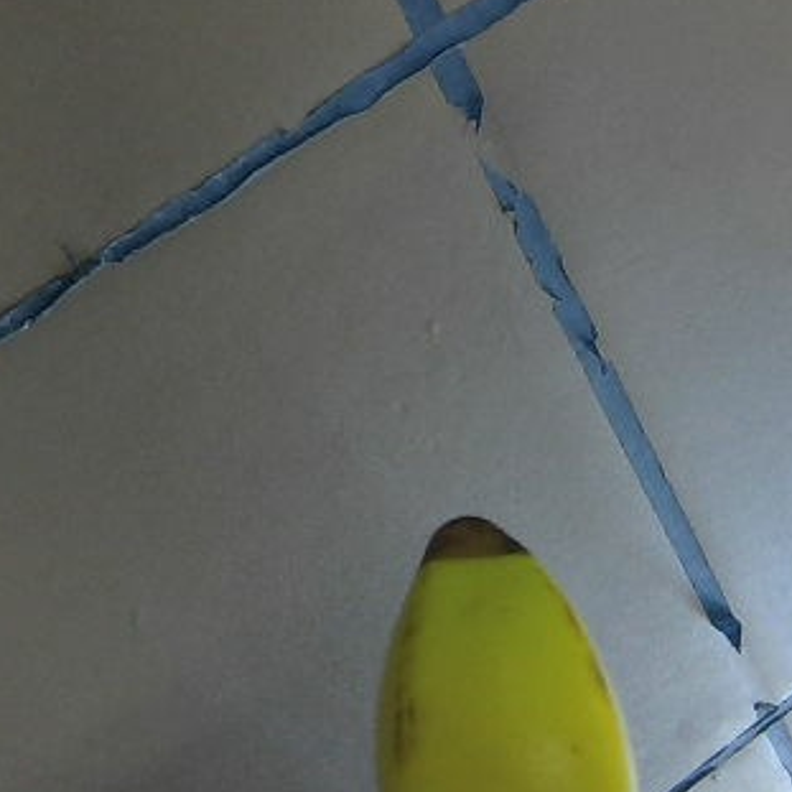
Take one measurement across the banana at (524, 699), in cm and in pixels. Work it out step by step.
Actual size ≈ 3.0 cm
Opposite edges: (380, 699), (612, 699)
Size in pixels = 612 - 380 = 232 px
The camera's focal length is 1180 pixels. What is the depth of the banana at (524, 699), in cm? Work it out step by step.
Depth = focal length * actual size / size in pixels = 1180 * 3.0 / 232 = 15.3 cm
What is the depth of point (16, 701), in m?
0.352
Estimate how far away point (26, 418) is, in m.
0.312
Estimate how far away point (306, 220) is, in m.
0.324
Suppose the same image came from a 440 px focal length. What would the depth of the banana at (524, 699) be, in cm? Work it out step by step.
Depth = focal length * actual size / size in pixels = 440 * 3.0 / 232 = 5.7 cm
